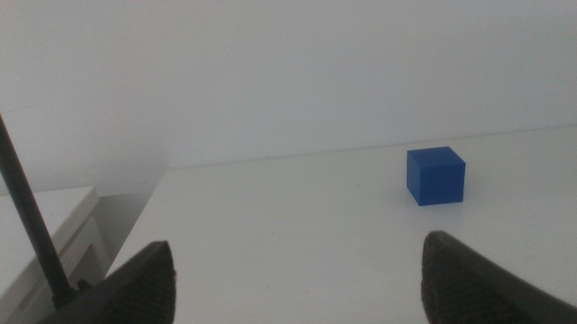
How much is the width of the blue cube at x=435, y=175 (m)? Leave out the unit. 0.07
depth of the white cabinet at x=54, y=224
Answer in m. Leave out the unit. 0.52
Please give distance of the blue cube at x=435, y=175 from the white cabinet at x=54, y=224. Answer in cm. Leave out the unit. 47
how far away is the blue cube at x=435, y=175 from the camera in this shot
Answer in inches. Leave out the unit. 18
